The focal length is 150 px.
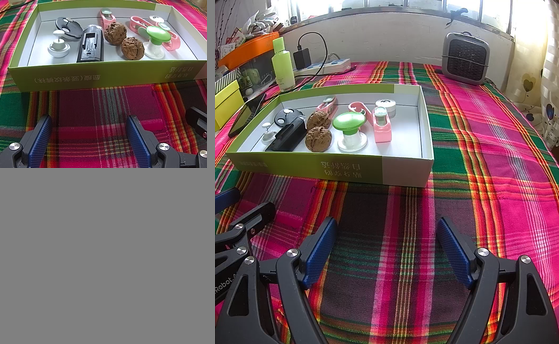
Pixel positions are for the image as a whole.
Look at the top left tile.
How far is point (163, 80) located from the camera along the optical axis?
15.3cm

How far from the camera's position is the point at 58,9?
0.676 feet

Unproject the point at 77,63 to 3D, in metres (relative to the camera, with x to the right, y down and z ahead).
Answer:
(-0.021, -0.016, 0.115)

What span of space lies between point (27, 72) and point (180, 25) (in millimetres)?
244

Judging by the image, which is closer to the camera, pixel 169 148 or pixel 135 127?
pixel 169 148

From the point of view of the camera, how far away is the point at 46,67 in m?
0.113

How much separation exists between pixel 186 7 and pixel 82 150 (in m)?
0.464

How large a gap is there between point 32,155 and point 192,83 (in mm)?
185

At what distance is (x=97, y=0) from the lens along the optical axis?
0.206m

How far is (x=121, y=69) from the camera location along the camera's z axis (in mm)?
127

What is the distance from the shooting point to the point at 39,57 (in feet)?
0.536

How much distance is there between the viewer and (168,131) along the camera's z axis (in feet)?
0.407

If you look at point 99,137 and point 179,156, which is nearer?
point 179,156

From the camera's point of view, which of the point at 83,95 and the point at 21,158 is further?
the point at 83,95

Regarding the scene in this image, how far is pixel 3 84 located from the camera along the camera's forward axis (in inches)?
5.44

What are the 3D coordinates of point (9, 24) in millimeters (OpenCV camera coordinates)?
(-175, -112, 216)

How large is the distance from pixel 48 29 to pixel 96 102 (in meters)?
0.142
